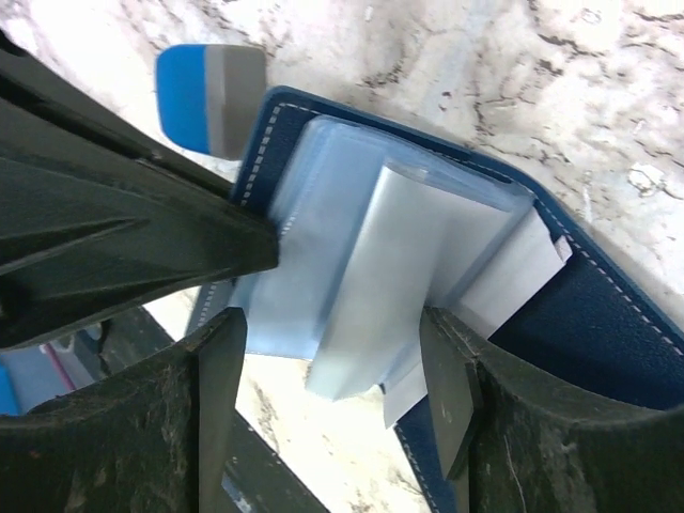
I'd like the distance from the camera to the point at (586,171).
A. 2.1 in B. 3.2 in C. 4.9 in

C

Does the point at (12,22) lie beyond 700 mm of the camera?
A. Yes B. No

B

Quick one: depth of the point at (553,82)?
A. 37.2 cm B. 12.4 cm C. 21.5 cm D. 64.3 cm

B

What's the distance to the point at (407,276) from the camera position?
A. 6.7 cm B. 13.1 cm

B

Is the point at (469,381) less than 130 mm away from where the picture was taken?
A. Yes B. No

A

